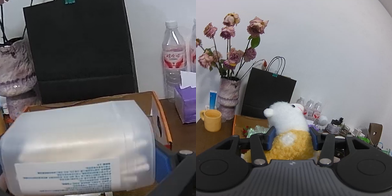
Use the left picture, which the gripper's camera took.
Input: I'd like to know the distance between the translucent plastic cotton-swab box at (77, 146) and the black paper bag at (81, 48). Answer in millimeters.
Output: 481
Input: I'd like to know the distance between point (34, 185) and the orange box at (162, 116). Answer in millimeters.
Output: 384
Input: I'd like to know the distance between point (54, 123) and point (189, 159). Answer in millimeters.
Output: 68
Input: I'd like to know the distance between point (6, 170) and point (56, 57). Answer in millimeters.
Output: 502
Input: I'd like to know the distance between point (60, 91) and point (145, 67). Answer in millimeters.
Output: 249
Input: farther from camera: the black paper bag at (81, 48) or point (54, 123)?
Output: black paper bag at (81, 48)
